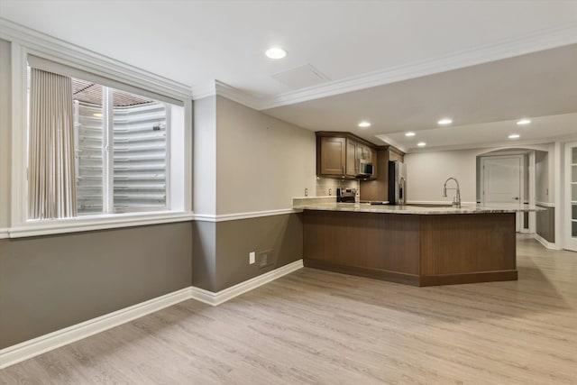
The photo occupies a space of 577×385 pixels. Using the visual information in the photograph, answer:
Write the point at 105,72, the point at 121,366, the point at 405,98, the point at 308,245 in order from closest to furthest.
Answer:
the point at 121,366 < the point at 105,72 < the point at 405,98 < the point at 308,245

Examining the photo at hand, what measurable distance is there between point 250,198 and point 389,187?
4.09 meters

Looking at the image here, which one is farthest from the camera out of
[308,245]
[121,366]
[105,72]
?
[308,245]

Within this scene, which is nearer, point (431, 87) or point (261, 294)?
point (431, 87)

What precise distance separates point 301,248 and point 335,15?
335 cm

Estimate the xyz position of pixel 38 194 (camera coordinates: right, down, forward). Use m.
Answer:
(-1.85, 0.01, 2.14)

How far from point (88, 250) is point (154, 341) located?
93cm

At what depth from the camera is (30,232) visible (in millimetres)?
2068

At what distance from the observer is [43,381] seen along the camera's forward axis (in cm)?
182

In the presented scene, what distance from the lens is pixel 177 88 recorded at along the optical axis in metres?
3.05

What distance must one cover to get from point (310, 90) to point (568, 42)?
2.04 meters

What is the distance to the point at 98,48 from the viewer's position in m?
2.29

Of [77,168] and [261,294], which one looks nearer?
[77,168]

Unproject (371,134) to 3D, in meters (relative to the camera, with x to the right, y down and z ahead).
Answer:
(1.52, -1.05, 5.26)

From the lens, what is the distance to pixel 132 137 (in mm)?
3055

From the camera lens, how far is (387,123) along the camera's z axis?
14.1 feet

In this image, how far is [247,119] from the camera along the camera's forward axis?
11.4ft

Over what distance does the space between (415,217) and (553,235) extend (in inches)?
171

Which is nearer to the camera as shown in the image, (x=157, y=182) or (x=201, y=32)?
(x=201, y=32)

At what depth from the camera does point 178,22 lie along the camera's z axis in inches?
76.9

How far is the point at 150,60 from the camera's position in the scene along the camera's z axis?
2510 mm

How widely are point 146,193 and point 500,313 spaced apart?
3.77 meters

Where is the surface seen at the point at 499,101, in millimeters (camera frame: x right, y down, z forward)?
(2341, -1008, 3205)
